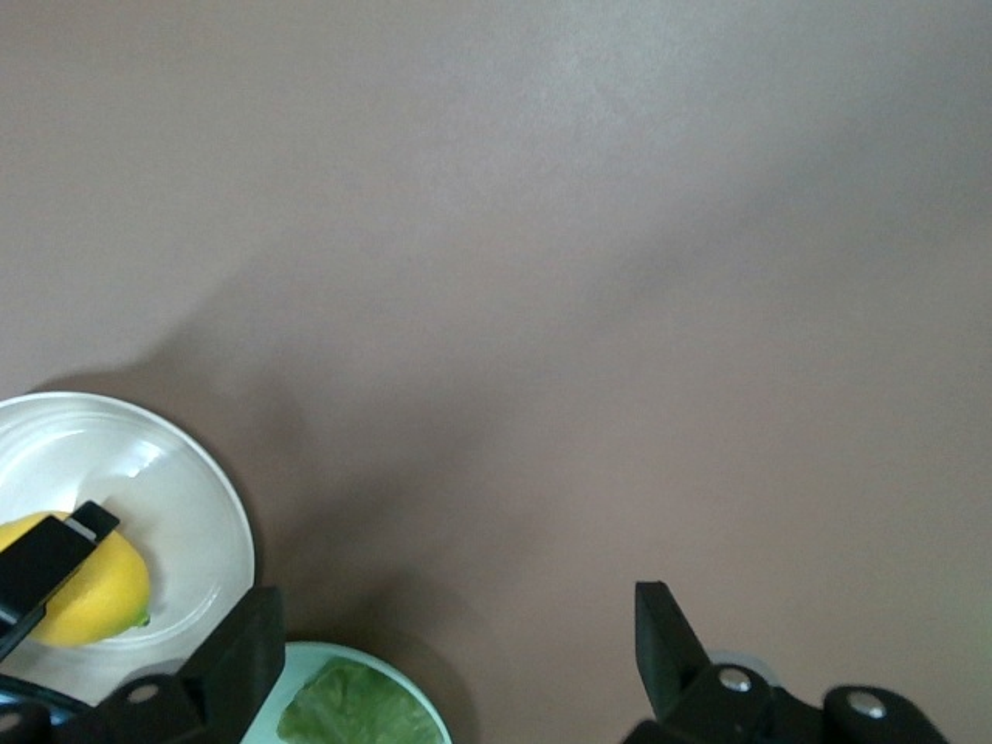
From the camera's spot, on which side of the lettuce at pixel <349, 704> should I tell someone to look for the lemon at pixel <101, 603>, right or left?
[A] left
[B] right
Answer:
[A] left
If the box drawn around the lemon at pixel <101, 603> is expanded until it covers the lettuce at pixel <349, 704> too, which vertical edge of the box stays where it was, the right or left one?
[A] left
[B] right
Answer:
[A] left
